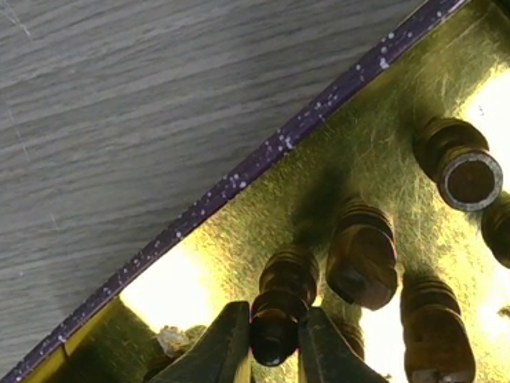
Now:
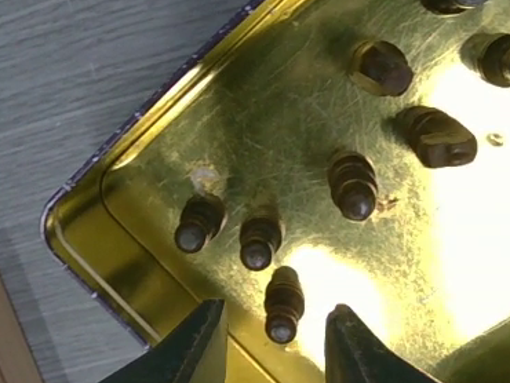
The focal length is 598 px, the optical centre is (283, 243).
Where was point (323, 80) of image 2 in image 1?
[307, 246]
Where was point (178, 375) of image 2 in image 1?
on the gripper
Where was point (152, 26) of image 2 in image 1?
[115, 179]
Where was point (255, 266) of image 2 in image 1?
out of view
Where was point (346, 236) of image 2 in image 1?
out of view
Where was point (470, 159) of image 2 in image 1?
out of view
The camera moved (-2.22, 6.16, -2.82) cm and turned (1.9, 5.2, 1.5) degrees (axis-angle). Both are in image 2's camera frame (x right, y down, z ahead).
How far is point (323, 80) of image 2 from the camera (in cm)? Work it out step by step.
Same point in image 1: (307, 246)
Lens distortion: small
Without the rotation = (307, 246) rotated by (-1.9, -5.2, -1.5) degrees = (253, 266)
Disparity in y = 266 − 80 = 186 px
Pixels from centre = 266 − 243 = 23 px
Depth = (focal length × move down − pixels from centre × move ahead) / disparity = (598 × 6.16 − 23 × (-2.82)) / 186 = (3683.68 − (-64.86)) / 186 = 3748.54 / 186 = 20.2 cm
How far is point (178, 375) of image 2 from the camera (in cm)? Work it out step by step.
Same point in image 1: it moves with the camera, so can't triangulate
Depth ≈ 9.4 cm
